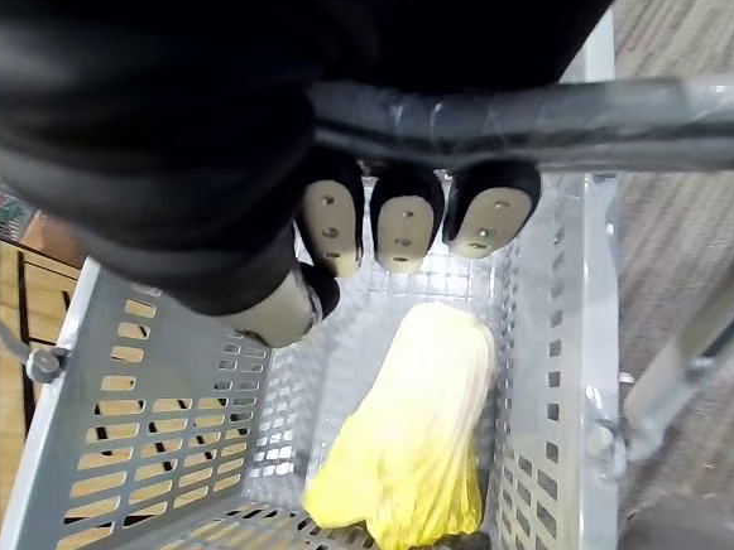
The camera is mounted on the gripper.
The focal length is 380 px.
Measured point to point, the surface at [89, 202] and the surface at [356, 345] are 309 mm apart.
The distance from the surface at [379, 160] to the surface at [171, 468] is 279 mm.
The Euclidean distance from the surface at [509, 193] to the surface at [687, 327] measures 52 mm.
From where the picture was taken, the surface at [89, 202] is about 51 mm away.
